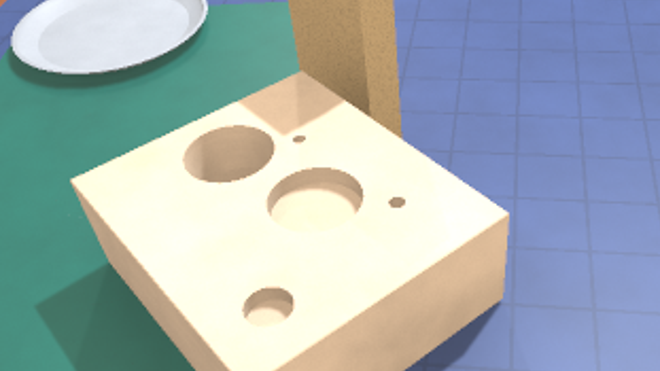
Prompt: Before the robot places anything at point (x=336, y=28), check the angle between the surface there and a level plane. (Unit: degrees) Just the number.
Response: 90

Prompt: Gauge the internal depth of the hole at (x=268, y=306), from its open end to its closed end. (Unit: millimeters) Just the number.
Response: 7

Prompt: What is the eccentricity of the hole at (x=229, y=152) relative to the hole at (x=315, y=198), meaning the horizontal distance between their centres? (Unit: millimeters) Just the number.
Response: 53

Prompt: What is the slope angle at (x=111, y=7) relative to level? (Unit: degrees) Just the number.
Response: 1

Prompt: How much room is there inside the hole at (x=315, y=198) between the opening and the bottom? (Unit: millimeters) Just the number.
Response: 9

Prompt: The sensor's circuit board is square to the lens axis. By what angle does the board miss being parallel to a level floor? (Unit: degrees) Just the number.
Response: 50

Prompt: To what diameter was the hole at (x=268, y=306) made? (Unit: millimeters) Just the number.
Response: 19

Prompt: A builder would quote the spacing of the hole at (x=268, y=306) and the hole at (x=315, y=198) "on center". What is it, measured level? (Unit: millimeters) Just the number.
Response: 59

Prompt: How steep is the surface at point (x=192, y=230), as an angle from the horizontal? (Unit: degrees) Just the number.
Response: 0

